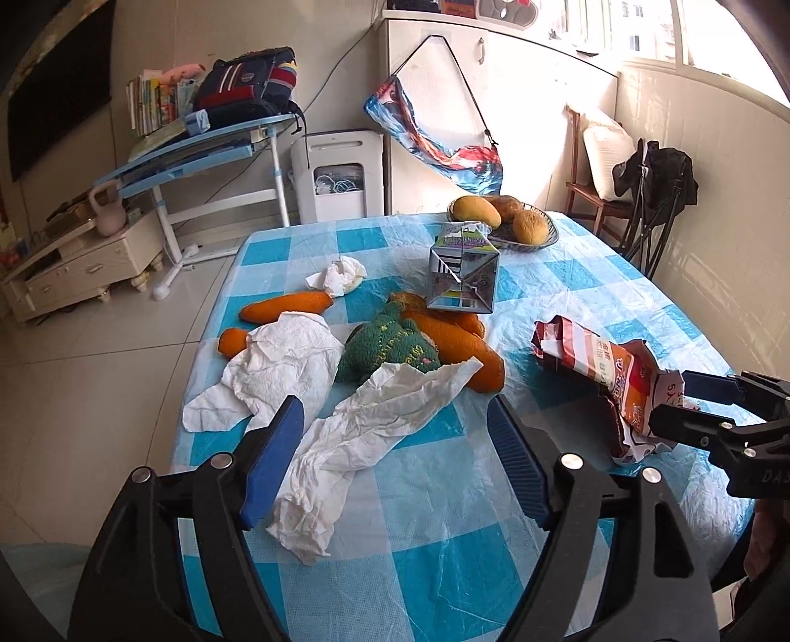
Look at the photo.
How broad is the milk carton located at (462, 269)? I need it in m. The milk carton located at (462, 269): about 0.046 metres.
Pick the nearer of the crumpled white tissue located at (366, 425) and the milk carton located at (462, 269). It looks like the crumpled white tissue is nearer.
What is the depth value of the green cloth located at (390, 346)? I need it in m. It's 0.183 metres away.
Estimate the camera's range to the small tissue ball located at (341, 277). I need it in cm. Depth: 26.2 centimetres.
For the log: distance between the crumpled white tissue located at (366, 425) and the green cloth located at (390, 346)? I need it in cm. I get 5.0 centimetres.
